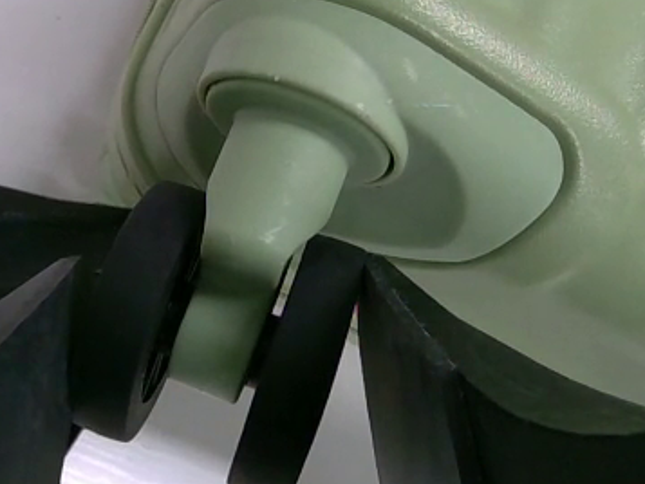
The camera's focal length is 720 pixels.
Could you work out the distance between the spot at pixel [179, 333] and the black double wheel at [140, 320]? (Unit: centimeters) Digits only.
1.3

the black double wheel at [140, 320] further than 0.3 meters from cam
Nope.

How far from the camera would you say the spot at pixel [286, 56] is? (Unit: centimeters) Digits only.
12.5

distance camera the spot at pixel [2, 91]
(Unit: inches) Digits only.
11.3

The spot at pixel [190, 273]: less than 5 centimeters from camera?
Nope.

